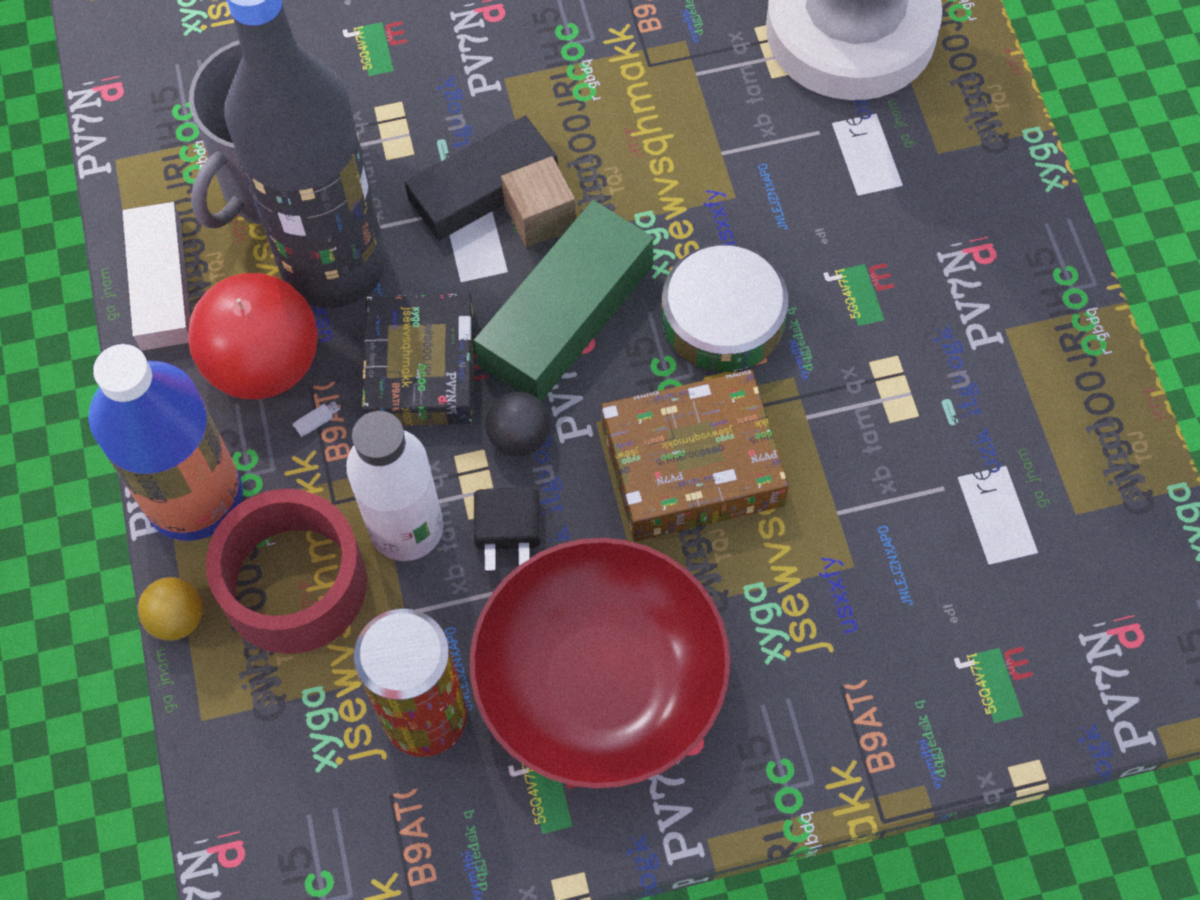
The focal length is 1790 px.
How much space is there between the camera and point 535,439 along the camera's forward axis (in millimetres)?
1170

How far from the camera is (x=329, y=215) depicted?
45.06 inches

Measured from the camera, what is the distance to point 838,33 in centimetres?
128.4

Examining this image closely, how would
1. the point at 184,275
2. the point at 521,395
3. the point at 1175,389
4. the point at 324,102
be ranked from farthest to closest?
the point at 1175,389, the point at 184,275, the point at 521,395, the point at 324,102

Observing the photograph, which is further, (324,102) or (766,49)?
(766,49)

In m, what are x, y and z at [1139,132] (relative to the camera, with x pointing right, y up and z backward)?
(0.610, 0.359, -2.027)

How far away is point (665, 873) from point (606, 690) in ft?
0.390

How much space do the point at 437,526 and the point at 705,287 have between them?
0.243 meters

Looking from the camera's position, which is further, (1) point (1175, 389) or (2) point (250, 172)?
(1) point (1175, 389)

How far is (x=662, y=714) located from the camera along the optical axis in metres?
1.117

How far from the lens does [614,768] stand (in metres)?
1.089

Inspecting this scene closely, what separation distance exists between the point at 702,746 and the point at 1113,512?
31.4cm

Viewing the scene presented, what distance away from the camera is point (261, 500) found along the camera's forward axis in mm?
1136

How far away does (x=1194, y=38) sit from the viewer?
2079mm

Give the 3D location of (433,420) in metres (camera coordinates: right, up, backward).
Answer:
(-0.112, 0.020, -1.202)

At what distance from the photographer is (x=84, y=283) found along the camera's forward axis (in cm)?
197.0

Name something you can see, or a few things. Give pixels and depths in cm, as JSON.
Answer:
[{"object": "box", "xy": [694, 455], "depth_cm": 115.7}, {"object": "block", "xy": [157, 276], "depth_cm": 123.5}]

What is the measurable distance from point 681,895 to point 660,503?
66.6 cm
